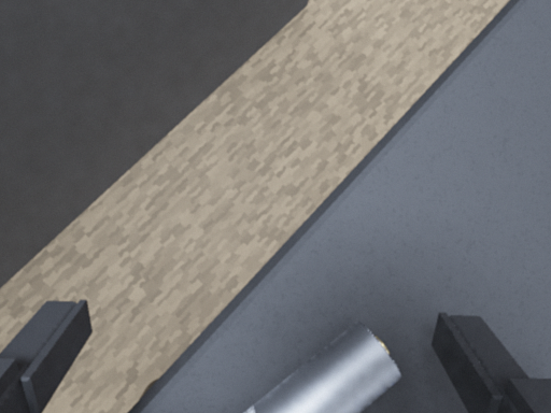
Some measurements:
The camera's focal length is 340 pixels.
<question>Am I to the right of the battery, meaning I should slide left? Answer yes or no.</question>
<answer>no</answer>
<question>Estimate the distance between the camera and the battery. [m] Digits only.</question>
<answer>0.094</answer>
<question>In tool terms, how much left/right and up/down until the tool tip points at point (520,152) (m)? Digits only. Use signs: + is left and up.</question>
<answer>[-0.096, 0.037]</answer>
